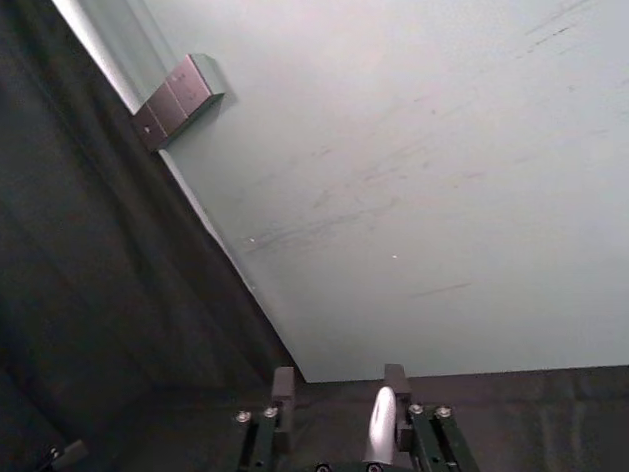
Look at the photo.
Who is nearer to the camera, the spot at pixel column 617, row 24 or the spot at pixel column 59, row 184? Format: JSON
=> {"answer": "spot at pixel column 617, row 24"}
How distant is the spot at pixel column 319, row 292 from the spot at pixel column 617, row 24, in centimetres? Format: JSON
=> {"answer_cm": 67.5}
Tell me the distance from the camera to the spot at pixel column 35, row 437. I need it in centimetres. Format: JSON
=> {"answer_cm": 76.3}
Looking at this photo, is the spot at pixel column 585, row 306 or the spot at pixel column 44, row 428 farther from where the picture was taken? Format: JSON
=> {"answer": "spot at pixel column 44, row 428"}
Say the depth of the spot at pixel column 319, row 292. I need it in centimetres. Format: JSON
=> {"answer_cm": 90.2}
depth from camera for the spot at pixel column 211, row 398
I need it in centimetres. Format: JSON
=> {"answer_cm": 68.2}
How far apart, point to point, are the spot at pixel column 585, row 306 and the spot at pixel column 211, row 398, in centimetres? Format: JSON
=> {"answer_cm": 63.8}
How far does the spot at pixel column 44, row 428 sit from the spot at pixel column 35, row 437, in centimetres? Format: JSON
=> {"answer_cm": 1.9}
